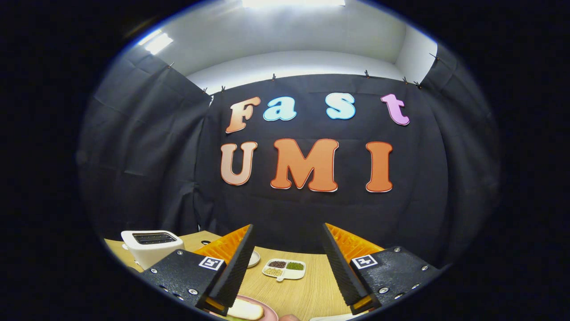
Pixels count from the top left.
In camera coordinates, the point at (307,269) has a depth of 44.4 centimetres.
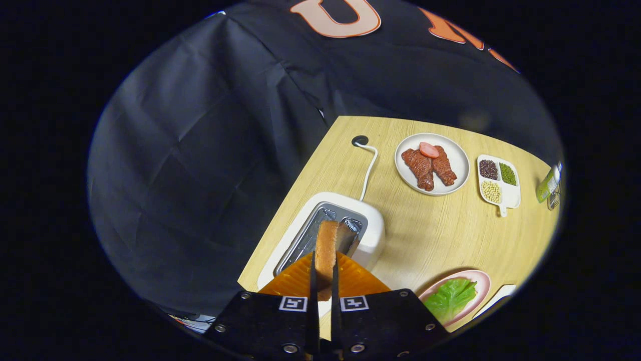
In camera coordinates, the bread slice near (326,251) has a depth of 12.7 centimetres.
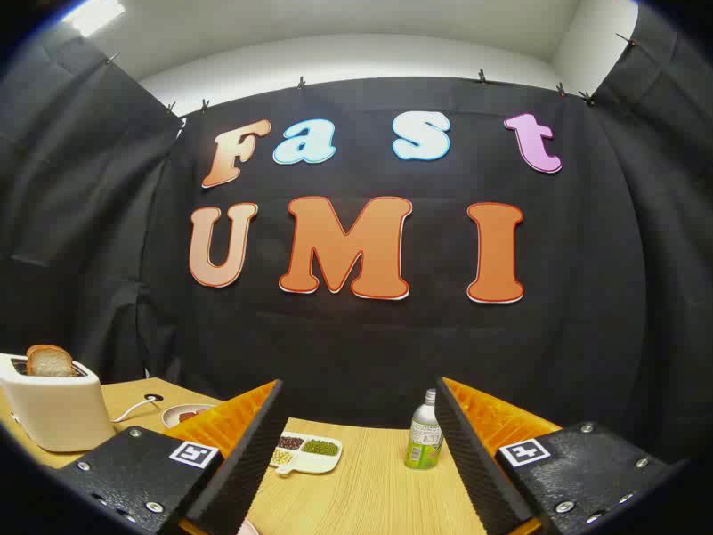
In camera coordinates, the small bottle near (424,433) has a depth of 38.7 centimetres.
